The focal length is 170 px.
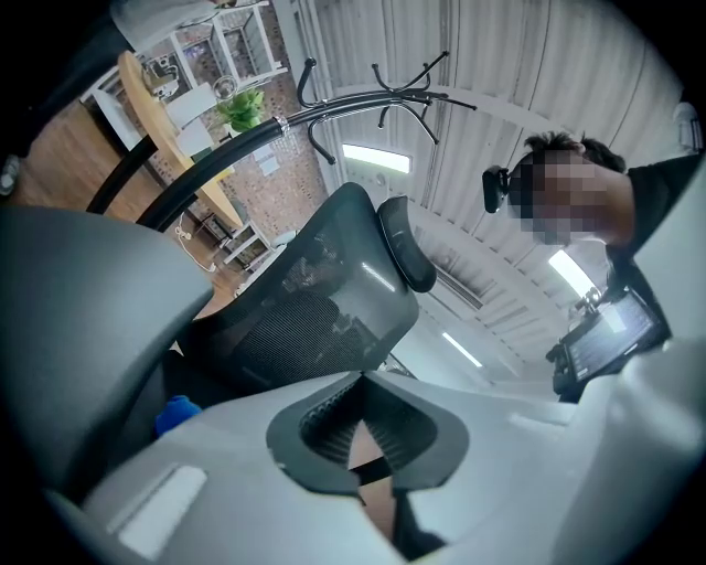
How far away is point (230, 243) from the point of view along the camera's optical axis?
7.437ft

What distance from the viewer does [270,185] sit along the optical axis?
227.3 centimetres

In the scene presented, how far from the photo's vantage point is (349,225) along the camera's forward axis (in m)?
0.377

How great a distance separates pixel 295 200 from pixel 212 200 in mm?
2792

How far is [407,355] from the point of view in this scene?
3.851m

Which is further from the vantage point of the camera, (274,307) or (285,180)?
(285,180)

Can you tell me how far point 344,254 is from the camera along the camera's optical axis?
380 millimetres

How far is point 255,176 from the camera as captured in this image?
2.018m

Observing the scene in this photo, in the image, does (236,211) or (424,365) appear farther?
(424,365)

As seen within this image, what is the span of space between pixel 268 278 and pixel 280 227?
3.045 metres

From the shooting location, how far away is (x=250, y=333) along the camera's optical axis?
259 mm

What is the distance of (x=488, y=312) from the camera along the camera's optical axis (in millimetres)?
2538

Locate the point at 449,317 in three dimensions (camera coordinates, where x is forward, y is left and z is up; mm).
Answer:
(3096, -1877, -666)

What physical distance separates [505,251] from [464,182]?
0.989m

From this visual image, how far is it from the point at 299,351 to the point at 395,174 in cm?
276.0

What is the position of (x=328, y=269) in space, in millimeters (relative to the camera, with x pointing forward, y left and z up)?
(354, 62, 32)

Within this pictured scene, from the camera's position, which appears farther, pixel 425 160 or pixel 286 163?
pixel 286 163
